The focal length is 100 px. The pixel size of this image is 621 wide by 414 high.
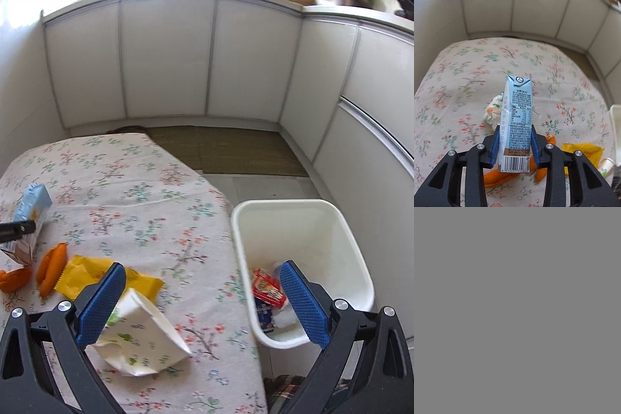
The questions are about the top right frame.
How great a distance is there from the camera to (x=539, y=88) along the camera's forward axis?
20.8 centimetres

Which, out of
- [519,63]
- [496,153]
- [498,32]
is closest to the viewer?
[496,153]

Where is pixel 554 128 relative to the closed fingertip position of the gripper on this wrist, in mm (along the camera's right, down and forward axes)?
(75, 12, 47)

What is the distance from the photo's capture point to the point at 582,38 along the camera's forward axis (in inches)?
24.39

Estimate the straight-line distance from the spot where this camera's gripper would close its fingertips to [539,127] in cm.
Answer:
6.5

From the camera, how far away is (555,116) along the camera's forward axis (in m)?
0.189

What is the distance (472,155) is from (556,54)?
0.334 meters

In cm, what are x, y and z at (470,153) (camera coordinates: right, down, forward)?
(-3.7, 3.9, 6.3)

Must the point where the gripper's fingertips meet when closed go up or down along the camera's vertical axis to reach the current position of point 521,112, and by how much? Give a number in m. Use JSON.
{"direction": "up", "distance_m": 0.026}

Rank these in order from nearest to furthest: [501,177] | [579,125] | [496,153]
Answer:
[496,153] < [501,177] < [579,125]

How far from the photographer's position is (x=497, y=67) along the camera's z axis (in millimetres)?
215

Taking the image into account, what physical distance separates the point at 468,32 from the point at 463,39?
10.8cm

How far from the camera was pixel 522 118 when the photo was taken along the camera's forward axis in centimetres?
10.4

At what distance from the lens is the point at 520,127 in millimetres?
101

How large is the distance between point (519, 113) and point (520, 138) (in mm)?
27

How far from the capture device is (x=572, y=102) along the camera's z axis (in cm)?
20.8

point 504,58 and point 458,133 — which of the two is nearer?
point 458,133

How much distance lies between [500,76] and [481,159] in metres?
0.176

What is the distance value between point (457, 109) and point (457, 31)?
28.23 inches

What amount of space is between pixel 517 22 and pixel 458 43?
568 millimetres

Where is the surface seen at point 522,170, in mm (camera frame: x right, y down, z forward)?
(5, 70, 86)

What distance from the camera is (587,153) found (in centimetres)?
14.3

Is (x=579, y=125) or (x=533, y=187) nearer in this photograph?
(x=533, y=187)

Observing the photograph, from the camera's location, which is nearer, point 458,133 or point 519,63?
point 458,133

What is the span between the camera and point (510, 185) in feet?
0.408

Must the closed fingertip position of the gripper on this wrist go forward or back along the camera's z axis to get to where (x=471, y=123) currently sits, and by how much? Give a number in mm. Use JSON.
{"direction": "forward", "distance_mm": 35}

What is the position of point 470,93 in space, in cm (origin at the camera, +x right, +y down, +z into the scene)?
(-9.6, -2.2, 18.5)
